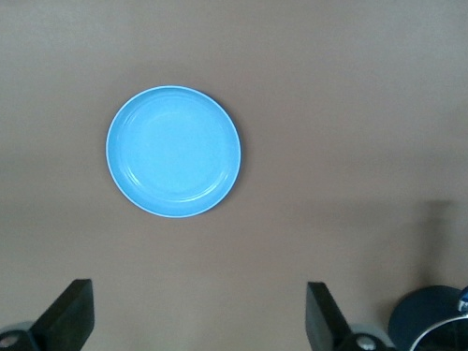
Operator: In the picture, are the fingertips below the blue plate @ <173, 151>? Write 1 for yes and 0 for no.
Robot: 1.
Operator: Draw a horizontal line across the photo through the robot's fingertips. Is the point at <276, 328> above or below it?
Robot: Below.
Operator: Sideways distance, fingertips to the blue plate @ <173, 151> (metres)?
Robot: Left 0.066 metres.
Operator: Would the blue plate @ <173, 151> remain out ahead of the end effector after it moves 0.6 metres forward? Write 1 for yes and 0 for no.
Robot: 0
